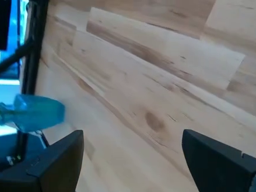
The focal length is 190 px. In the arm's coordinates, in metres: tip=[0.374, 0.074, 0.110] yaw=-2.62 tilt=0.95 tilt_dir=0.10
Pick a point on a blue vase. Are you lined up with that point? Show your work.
Blue vase: pixel (33, 112)
Spot straight below the gripper: (224, 123)
Gap right in the image ~ -0.343 m
Gap up in the image ~ -0.003 m
Image right, in the arm's axes = (cos(yaw), sin(yaw)) = (cos(-2.62), sin(-2.62)) = (-0.867, -0.498)
Image up, in the arm's axes = (-sin(yaw), cos(yaw)) = (0.498, -0.867)
Move = gap right * image right + gap up * image up = -0.343 * (-0.867, -0.498) + (-0.003) * (0.498, -0.867) = (0.296, 0.173) m
New position = tip + move = (0.374, 0.074) + (0.296, 0.173) = (0.670, 0.247) m
Distance to move = sqrt(0.296**2 + 0.173**2) = 0.343 m
Lined up (within 0.02 m)? 0.343 >= 0.02, so no
